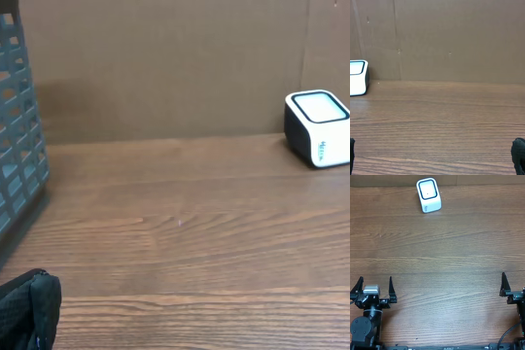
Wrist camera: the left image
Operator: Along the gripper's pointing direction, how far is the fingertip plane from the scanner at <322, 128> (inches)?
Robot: Roughly 14.8 in
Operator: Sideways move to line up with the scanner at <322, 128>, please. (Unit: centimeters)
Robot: Right by 17.0 cm
